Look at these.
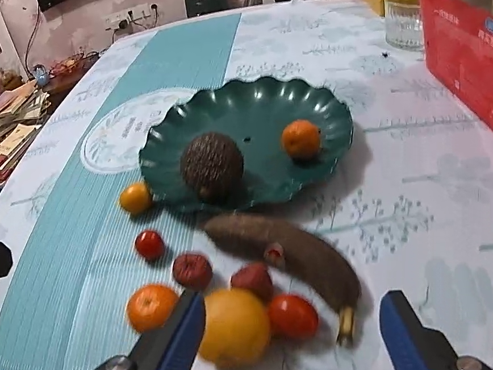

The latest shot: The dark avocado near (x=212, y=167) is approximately 58 mm in width.
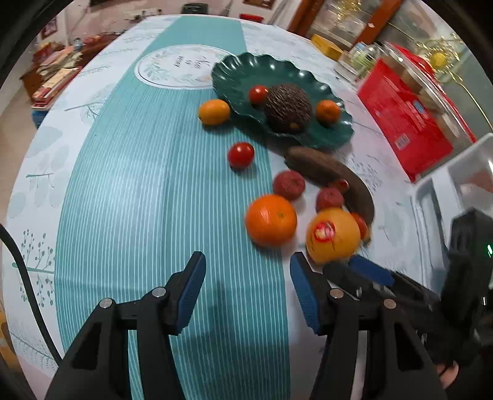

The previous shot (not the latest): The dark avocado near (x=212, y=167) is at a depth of 295 mm.
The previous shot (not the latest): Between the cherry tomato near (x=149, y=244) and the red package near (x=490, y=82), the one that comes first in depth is the cherry tomato.
